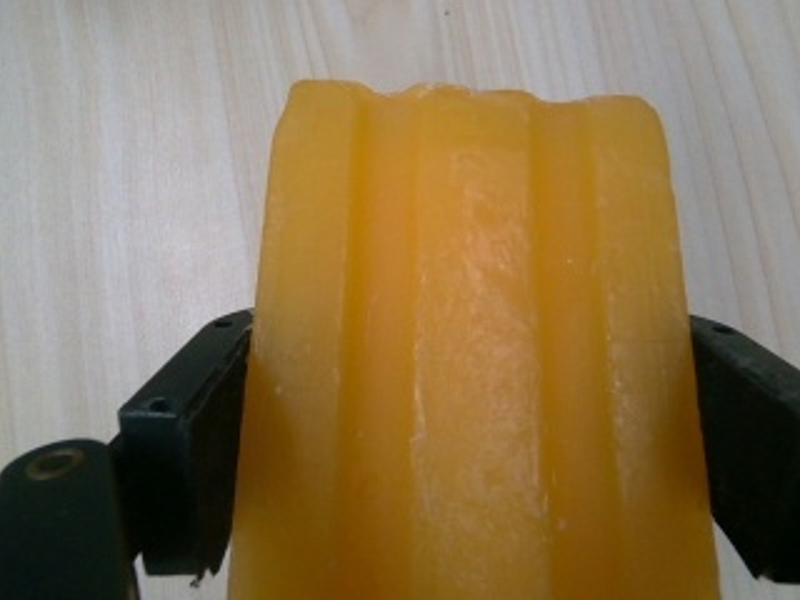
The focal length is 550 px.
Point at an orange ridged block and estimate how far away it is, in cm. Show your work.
Pixel: (473, 456)
Edge pixels: (253, 341), (688, 341)
Span in the image = 688 - 253 = 435 px
True span ≈ 6.4 cm
Distance from the camera = focal length × true span / span in the image = 550 × 6.4 / 435 = 8.1 cm
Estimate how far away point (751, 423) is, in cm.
7.1
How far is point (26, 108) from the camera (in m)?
0.187
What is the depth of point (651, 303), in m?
0.079
